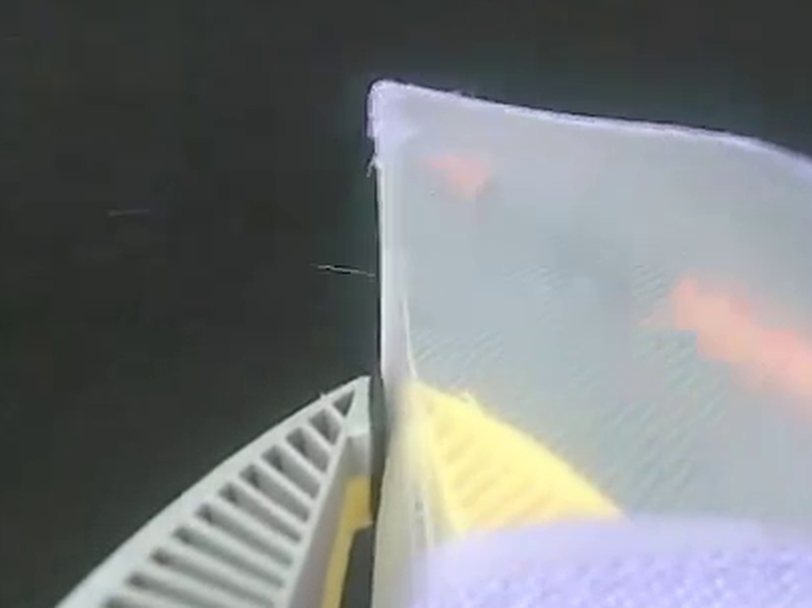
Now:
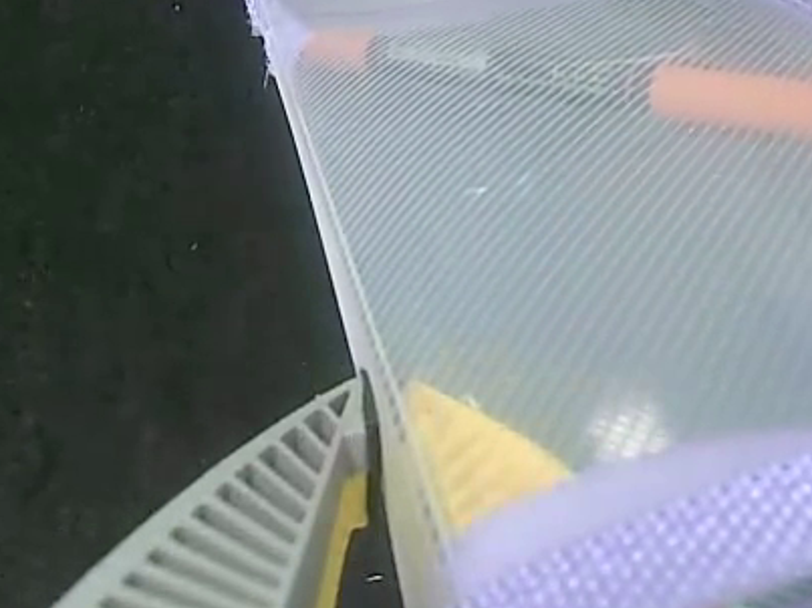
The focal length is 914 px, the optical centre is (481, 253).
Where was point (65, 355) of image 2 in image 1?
hidden
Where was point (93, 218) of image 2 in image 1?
[172, 447]
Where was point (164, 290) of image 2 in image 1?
hidden
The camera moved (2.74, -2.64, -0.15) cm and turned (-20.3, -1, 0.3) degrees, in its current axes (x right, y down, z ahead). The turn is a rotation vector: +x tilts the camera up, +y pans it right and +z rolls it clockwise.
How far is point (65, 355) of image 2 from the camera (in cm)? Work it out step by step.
Same point in image 1: hidden, so can't triangulate
Depth ≈ 24.7 cm
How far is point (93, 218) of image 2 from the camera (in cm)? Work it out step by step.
Same point in image 1: (172, 447)
Lens distortion: small
With the camera's turn undone = (172, 447) rotated by (20.3, 1, -0.3) degrees = (193, 121)
Parallax in x = 193 - 93 = 100 px
Pixels from centre = 193 - 481 = -288 px
Depth = (focal length * move right - pixels from centre * move ahead) / parallax = (914 * 2.74 - (-288) * (-0.15)) / 100 = (2504.36 - 43.2) / 100 = 2461.16 / 100 = 24.6 cm
